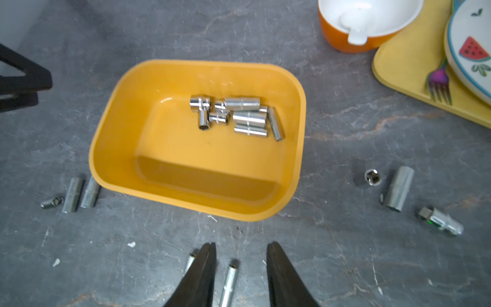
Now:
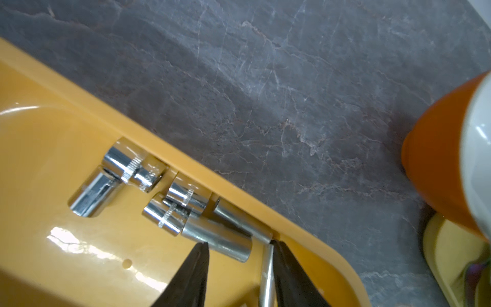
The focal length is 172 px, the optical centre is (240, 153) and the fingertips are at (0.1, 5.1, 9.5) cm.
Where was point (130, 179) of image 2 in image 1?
[201, 107]
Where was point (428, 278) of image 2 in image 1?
[398, 96]
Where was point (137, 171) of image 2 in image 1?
[202, 102]
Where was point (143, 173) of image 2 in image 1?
[204, 102]
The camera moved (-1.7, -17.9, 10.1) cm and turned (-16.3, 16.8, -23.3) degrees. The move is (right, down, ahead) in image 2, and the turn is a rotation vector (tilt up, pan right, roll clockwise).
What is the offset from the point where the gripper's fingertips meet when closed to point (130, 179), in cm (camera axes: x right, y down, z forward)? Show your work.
Match in image 1: (201, 107)
Lens distortion: small
With the camera's turn undone = (201, 107) rotated by (16.3, -16.8, 23.3) degrees = (173, 13)
Shift in y = 13 − 179 = -166 px
Pixels from centre = 13 − 153 = -140 px
Depth = (focal length × move down − pixels from centre × move ahead) / shift = (172 × (-17.9) − (-140) × 10.1) / (-166) = (-3078.8 − (-1414)) / (-166) = -1664.8 / (-166) = 10.0 cm
Right of the camera = (x − centre x) × depth / focal length = (130 − 240) × 10.0 / 172 = -6.4 cm
Down from the camera = (y − centre y) × depth / focal length = (179 − 153) × 10.0 / 172 = 1.5 cm
From the fingertips = (right, down, depth) − fingertips = (-6.4, 1.5, 10.0) − (0.1, 5.1, 9.5) = (-6.5, -3.6, 0.5) cm
Between the fingers? no
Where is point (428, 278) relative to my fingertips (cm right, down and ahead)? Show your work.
Match in image 1: (398, 96)
Lens distortion: small, but non-square pixels can throw off triangulation
Estimated depth ≈ 16.7 cm
Right of the camera ≈ 18.3 cm
Down from the camera ≈ 11.4 cm
From the fingertips = (right, down, depth) − fingertips = (18.3, 11.4, 16.7) − (0.1, 5.1, 9.5) = (18.2, 6.3, 7.2) cm
Between the fingers? no
